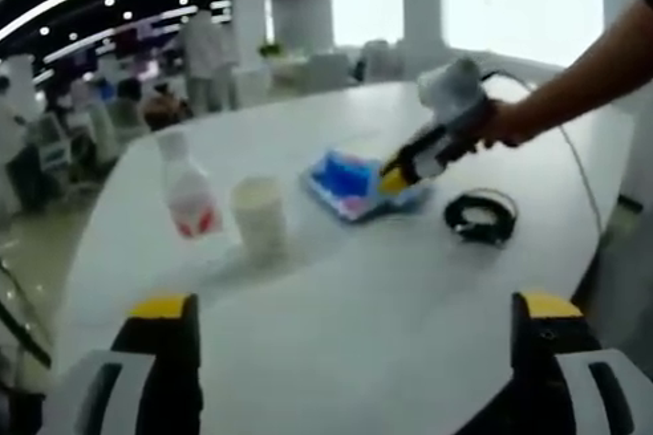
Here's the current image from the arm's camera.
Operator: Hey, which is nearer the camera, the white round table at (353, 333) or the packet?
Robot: The white round table.
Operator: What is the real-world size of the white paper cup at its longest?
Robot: 9.9 centimeters.
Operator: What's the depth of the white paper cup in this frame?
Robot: 29.2 centimeters.
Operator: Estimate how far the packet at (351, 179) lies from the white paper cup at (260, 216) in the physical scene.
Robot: 17.5 centimeters.
